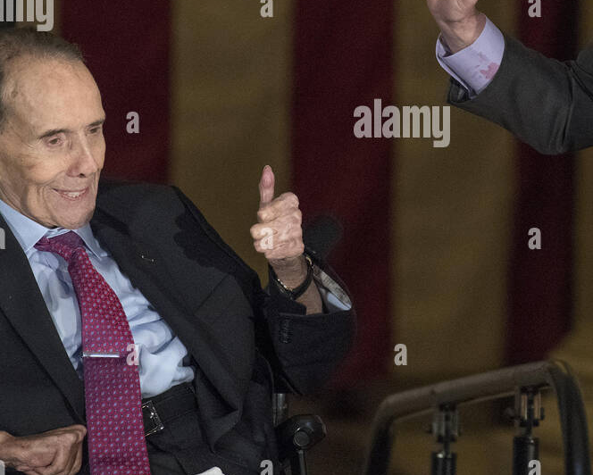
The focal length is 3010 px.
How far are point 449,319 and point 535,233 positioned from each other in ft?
1.33

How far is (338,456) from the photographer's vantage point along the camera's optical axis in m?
10.1

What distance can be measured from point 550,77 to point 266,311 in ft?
2.28

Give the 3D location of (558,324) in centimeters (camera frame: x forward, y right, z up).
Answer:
(997, 87, -29)

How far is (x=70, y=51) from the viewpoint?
545cm

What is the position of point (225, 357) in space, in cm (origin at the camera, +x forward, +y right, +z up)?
(552, -13, -22)

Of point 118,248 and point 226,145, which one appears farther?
point 226,145

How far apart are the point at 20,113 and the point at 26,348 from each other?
0.44 metres

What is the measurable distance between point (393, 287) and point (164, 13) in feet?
4.05

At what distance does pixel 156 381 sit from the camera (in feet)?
17.8

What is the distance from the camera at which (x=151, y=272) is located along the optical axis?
5563 millimetres

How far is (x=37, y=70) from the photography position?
536cm

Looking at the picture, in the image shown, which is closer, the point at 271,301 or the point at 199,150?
the point at 271,301

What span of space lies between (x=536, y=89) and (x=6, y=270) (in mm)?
1065

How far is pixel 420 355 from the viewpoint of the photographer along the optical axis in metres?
9.77

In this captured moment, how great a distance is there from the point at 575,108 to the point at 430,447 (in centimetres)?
475

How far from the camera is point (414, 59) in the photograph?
9.67 meters

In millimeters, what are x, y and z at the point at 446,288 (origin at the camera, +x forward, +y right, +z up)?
(9824, 489, -168)

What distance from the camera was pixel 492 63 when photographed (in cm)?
557

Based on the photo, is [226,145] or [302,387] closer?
[302,387]

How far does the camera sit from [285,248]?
5.24m
